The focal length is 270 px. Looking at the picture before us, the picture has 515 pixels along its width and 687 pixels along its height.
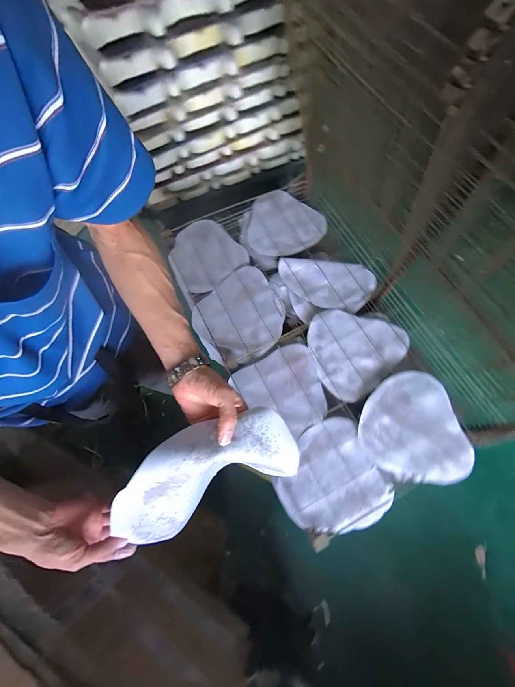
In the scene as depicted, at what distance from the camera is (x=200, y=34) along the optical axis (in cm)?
97.5

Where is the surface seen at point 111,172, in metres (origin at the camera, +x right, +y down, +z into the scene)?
(-0.133, -0.156, 0.245)

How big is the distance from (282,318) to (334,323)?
200mm

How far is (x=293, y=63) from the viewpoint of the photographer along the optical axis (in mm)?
1162

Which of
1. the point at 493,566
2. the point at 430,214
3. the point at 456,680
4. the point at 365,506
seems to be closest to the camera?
the point at 430,214

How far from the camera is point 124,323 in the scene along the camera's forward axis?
1.710 ft

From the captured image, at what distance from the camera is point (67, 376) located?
0.393 m

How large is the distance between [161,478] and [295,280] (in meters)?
0.874

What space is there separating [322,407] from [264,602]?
0.897 metres

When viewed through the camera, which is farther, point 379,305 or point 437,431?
point 379,305

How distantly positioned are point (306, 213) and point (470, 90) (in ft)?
2.770

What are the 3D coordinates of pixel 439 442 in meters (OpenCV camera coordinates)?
(0.571, 0.311, 0.847)

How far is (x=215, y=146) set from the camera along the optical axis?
53.20 inches

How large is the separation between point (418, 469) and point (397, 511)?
700 millimetres

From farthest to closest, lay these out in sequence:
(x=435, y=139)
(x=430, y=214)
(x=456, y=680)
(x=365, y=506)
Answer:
(x=456, y=680)
(x=365, y=506)
(x=430, y=214)
(x=435, y=139)

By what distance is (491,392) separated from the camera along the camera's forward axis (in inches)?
32.21

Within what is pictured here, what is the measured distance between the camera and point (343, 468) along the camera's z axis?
0.840 metres

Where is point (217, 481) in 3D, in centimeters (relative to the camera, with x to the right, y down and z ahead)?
(-18.4, 63.9, 125.3)

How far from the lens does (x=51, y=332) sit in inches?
11.99

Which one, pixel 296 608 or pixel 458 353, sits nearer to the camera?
pixel 458 353

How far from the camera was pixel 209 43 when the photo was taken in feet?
3.276

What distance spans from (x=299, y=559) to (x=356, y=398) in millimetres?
914

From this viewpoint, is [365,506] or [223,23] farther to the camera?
[223,23]
